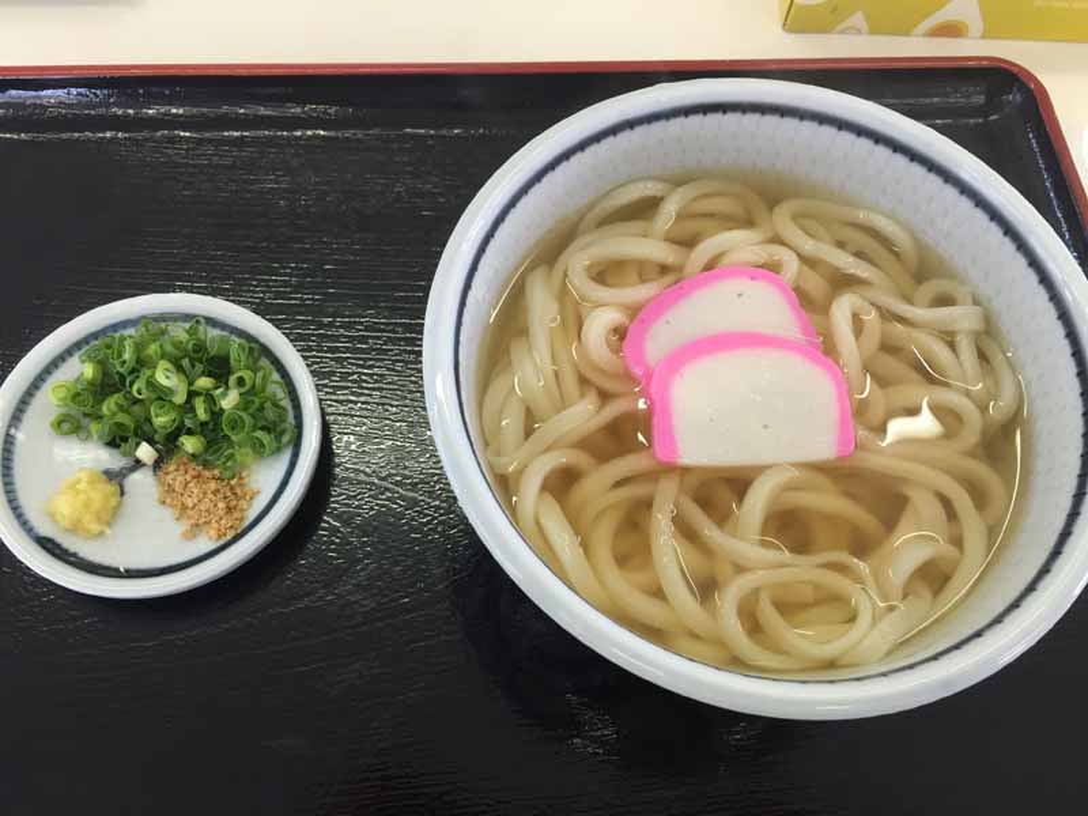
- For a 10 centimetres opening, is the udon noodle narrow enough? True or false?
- false
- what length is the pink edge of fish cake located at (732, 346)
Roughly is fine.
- 6 centimetres
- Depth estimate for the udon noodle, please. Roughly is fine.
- 40 centimetres
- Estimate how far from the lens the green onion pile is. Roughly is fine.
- 42 centimetres
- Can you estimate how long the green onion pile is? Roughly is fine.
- 7 centimetres
